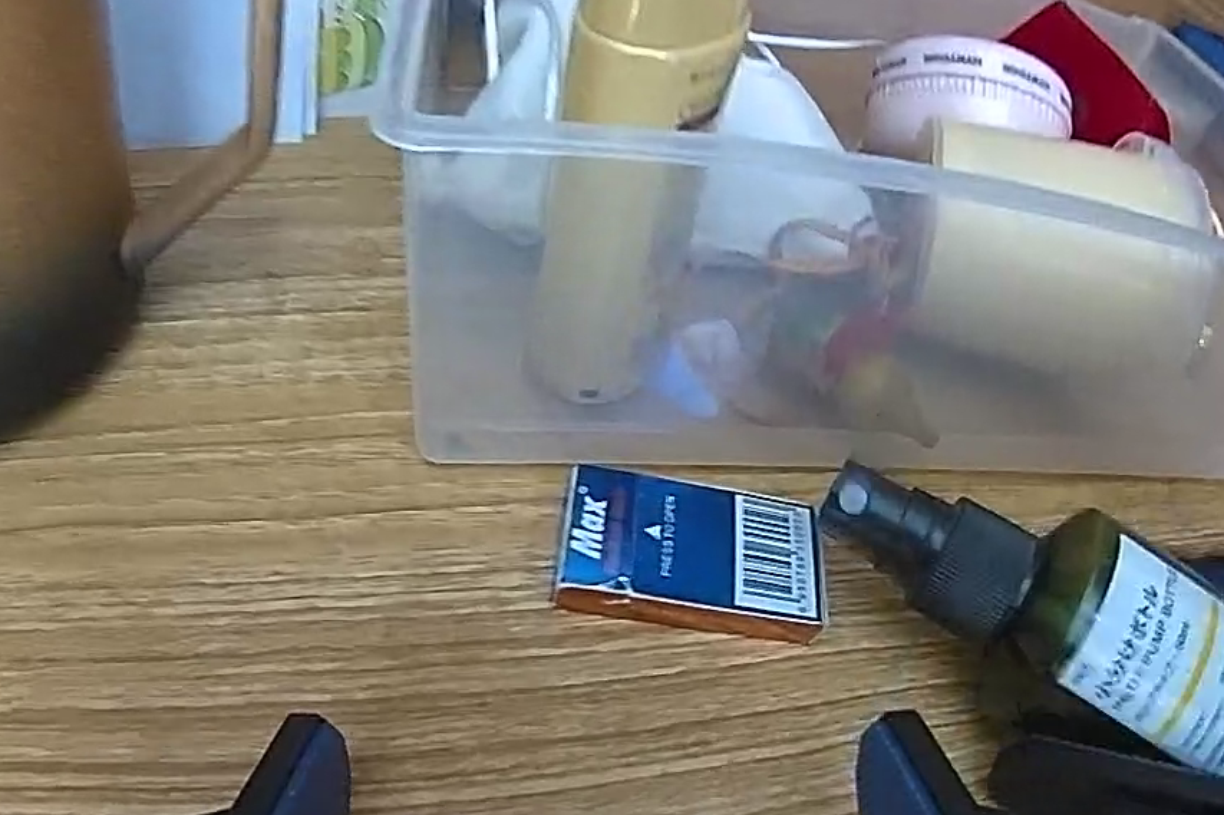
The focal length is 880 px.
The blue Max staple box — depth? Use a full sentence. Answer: From the viewpoint of this photo, the blue Max staple box is 6.1 inches away.
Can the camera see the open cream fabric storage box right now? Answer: No
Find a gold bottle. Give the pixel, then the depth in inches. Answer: (645, 105), 4.7 inches
